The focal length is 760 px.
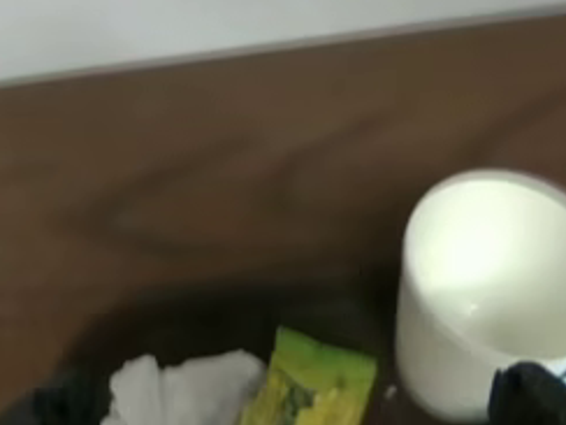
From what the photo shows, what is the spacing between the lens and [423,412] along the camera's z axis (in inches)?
12.76

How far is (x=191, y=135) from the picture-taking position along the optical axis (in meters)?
0.408

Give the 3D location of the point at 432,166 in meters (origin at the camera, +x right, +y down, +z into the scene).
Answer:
(0.080, -0.025, 0.400)

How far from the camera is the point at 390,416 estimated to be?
32.3 cm

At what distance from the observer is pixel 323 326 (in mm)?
345

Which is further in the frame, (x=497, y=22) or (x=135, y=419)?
(x=497, y=22)

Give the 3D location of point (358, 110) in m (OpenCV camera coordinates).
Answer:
(0.042, -0.058, 0.421)

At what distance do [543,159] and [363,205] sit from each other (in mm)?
105

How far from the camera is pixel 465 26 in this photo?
1.519 ft

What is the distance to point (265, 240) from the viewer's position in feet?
1.217

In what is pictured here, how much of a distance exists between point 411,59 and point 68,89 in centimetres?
20.1

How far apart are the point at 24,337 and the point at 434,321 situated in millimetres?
185

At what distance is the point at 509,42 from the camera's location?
45.6cm

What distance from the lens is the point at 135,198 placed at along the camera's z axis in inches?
15.09

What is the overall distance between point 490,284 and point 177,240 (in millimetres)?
154

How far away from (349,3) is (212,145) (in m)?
0.120

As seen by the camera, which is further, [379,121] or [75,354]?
[379,121]

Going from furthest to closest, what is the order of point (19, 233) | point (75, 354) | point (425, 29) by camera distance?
1. point (425, 29)
2. point (19, 233)
3. point (75, 354)

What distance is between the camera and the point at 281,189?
0.389 metres

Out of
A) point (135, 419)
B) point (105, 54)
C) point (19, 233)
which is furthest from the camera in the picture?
point (105, 54)

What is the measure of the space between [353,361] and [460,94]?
18.7cm

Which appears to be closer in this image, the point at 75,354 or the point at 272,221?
the point at 75,354

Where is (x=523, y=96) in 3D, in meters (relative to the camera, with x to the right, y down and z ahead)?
(0.139, -0.068, 0.432)
